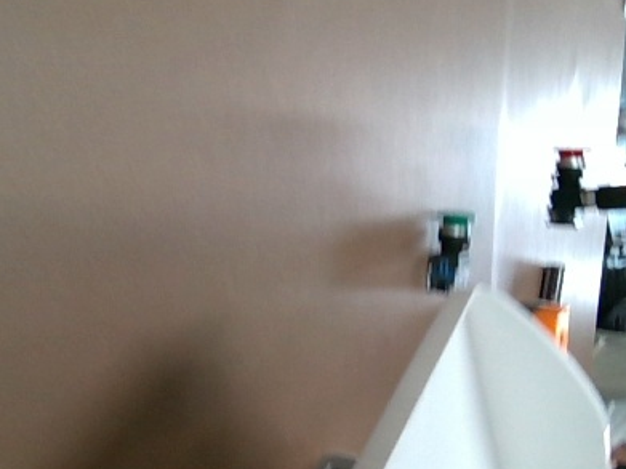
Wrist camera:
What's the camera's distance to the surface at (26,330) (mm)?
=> 254
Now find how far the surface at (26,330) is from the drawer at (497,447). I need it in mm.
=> 275
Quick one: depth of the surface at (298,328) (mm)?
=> 431
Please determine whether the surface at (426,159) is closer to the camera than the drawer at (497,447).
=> No.
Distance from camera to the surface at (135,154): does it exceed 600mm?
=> No.
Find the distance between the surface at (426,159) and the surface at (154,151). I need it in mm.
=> 337
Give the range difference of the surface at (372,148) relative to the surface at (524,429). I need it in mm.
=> 132
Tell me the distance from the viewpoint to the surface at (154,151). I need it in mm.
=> 311
